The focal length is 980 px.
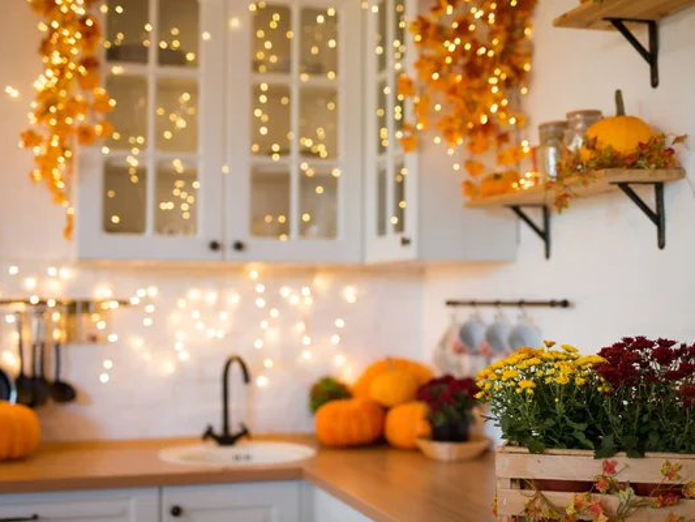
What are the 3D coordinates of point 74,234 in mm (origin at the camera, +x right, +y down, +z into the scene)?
(-847, -83, 3050)

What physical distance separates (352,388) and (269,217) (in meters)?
0.74

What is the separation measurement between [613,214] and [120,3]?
1.67 m

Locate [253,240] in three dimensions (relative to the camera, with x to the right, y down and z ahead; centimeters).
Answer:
(-30, -7, 318)

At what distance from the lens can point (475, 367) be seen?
3.21 metres

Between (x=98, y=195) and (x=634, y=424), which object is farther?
(x=98, y=195)

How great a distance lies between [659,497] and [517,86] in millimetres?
1566

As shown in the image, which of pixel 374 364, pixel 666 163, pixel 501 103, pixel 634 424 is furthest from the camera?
pixel 374 364

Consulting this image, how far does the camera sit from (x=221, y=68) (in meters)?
3.19

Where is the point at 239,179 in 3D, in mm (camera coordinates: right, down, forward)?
(-350, -264, 3178)

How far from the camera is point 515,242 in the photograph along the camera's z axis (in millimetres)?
3011

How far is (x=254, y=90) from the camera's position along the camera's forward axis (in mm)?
3237

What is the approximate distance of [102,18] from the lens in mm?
3087

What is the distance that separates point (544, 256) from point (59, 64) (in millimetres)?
1592

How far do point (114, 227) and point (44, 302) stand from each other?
16.6 inches

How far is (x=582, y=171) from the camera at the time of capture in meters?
2.17

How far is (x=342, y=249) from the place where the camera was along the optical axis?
329cm

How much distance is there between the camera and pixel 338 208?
3305mm

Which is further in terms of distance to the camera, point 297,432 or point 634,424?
point 297,432

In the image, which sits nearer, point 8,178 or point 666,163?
point 666,163

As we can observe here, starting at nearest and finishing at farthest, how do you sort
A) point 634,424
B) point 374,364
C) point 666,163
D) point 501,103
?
point 634,424 → point 666,163 → point 501,103 → point 374,364

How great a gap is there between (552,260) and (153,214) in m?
1.24

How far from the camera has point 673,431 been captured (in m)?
1.71
